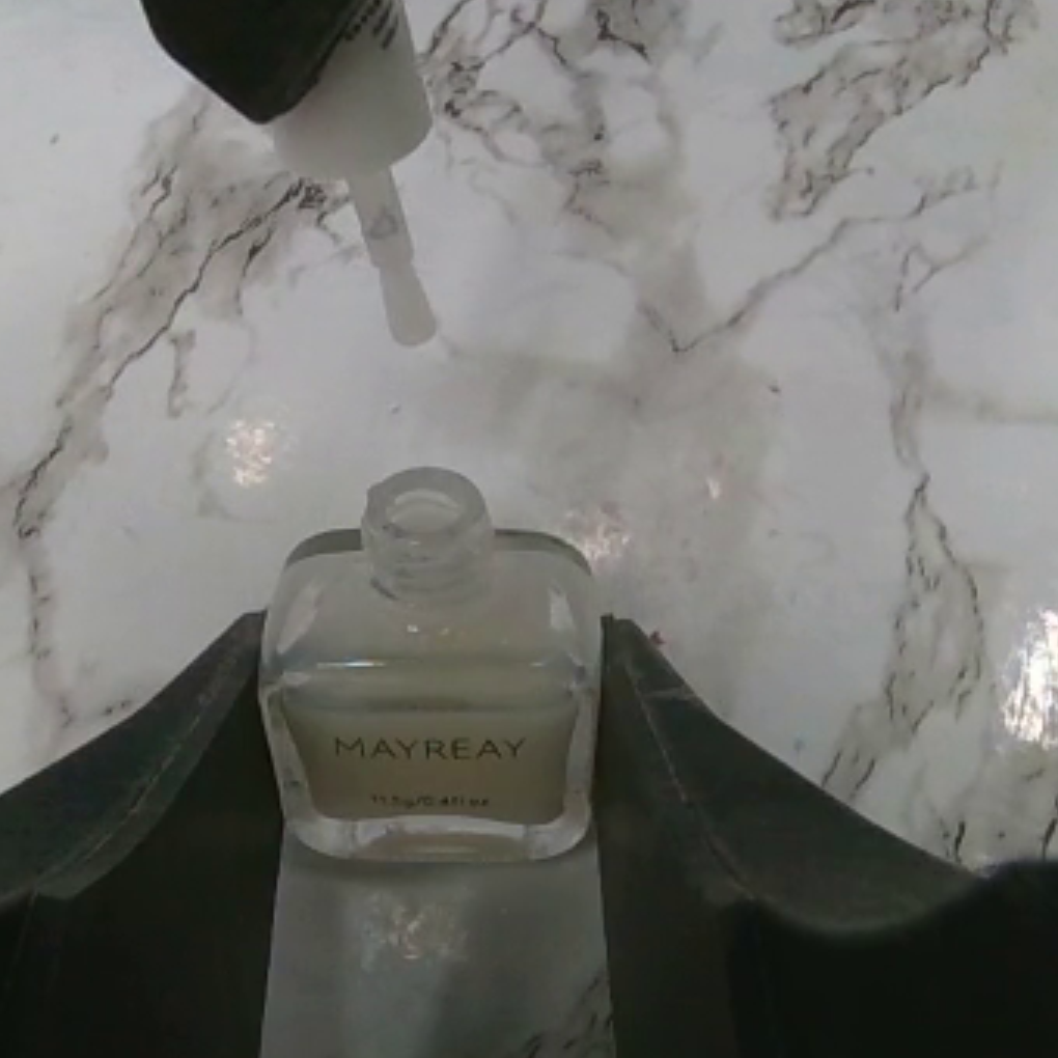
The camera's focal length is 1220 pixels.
> Relative to the camera, what is the 3D location of the marble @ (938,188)? Give three values in mm along the axes x right, y down, z forward.
72, -49, 197
> Give the 3D coordinates of the unheld white-capped polish bottle relative to the camera origin, in mm, with the axis convention x right, y down, z forward.
-6, 15, 123
